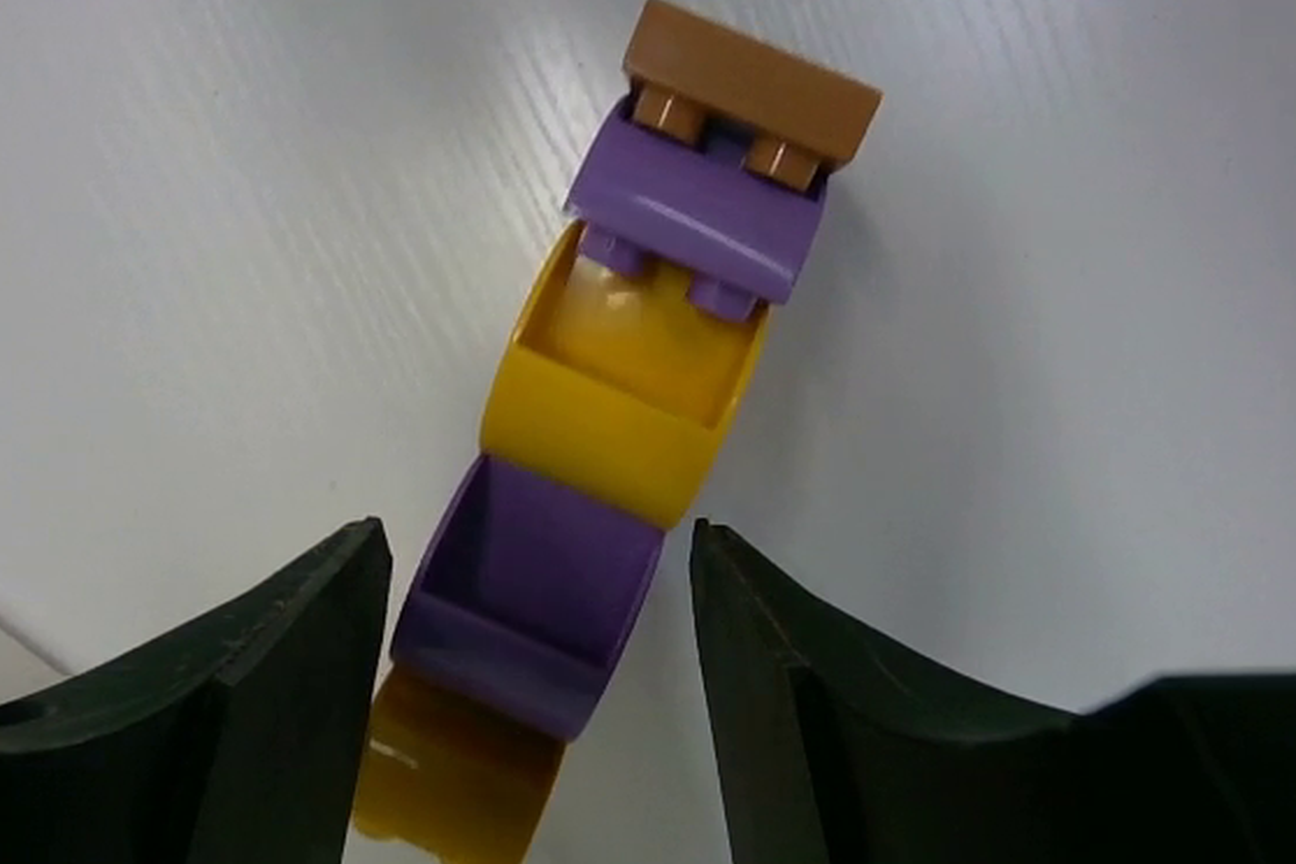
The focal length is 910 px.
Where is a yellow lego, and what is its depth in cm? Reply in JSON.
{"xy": [618, 389], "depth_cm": 12.8}
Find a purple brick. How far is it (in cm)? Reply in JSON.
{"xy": [535, 574], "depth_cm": 13.5}
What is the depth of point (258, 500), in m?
0.197
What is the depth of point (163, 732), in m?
0.071
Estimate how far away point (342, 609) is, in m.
0.125
